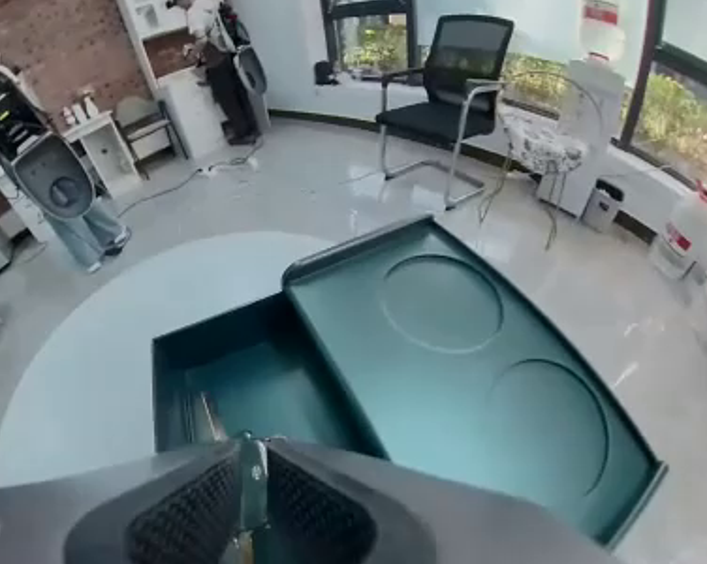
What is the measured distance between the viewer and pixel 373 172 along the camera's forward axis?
6.406 feet

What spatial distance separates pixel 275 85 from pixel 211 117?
880 mm

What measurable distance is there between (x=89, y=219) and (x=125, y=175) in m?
1.224

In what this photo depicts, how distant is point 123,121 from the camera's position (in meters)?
1.942

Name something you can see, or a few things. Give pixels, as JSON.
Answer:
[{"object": "container", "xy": [284, 382]}]

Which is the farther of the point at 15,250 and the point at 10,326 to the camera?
the point at 15,250

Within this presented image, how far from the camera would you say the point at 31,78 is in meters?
1.116

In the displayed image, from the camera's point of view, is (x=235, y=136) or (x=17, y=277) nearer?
(x=17, y=277)

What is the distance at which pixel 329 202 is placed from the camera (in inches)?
66.70

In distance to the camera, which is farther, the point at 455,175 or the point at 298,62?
the point at 298,62

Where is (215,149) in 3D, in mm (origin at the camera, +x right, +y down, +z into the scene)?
(-1325, -1402, 2524)

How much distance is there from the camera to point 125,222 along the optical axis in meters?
1.683

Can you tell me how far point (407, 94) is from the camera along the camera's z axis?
6.854 feet

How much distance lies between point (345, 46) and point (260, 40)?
3.048ft

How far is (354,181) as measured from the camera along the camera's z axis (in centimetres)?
186.3

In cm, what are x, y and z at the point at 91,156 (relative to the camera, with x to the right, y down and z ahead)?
(-232.5, -127.1, 178.3)

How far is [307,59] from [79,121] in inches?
89.21

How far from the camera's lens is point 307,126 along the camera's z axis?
271.7 cm
